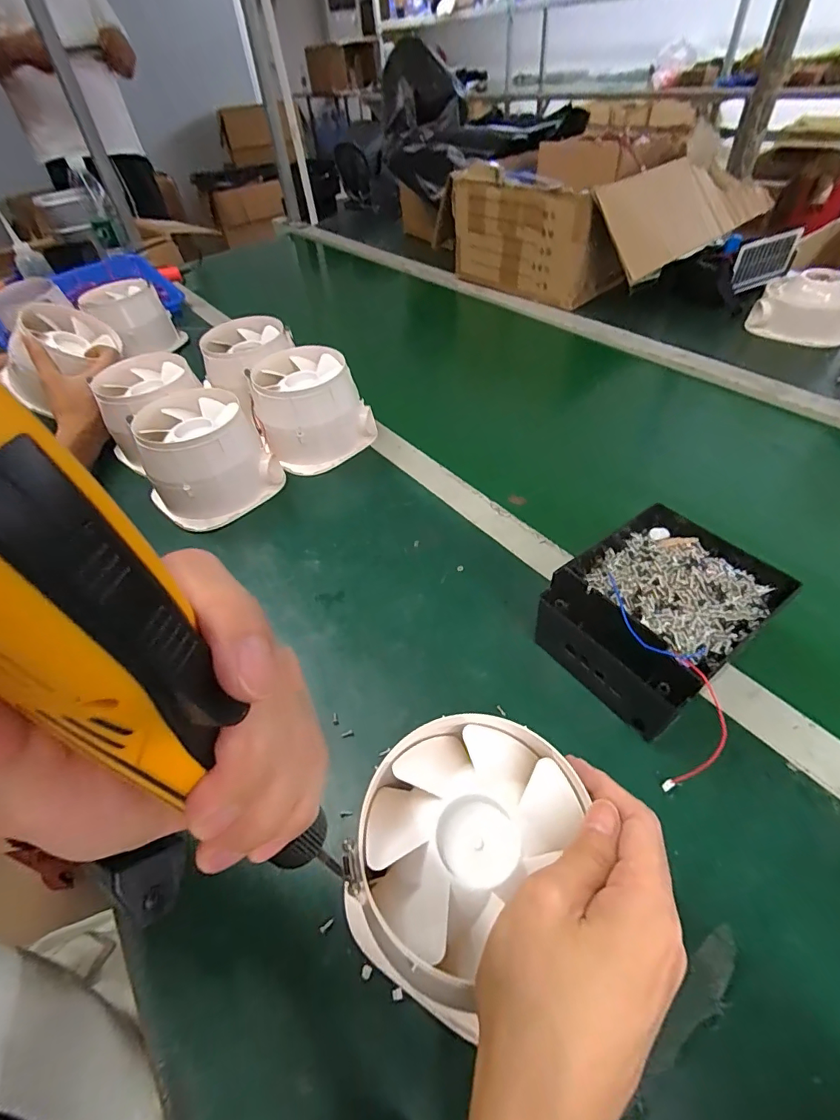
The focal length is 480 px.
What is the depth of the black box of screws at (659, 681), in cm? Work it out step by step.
Endpoints: (721, 537), (582, 685)
Actual size ≈ 15.7 cm
Size in the image = sqrt((721 - 582)^2 + (685 - 537)^2) = 203 px
Depth = focal length * actual size / size in the image = 480 * 15.7 / 203 = 37.1 cm
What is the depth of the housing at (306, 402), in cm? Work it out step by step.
Endpoints: (281, 351), (339, 466)
Actual size ≈ 16.0 cm
Size in the image = sqrt((339 - 281)^2 + (466 - 351)^2) = 129 px
Depth = focal length * actual size / size in the image = 480 * 16.0 / 129 = 59.5 cm
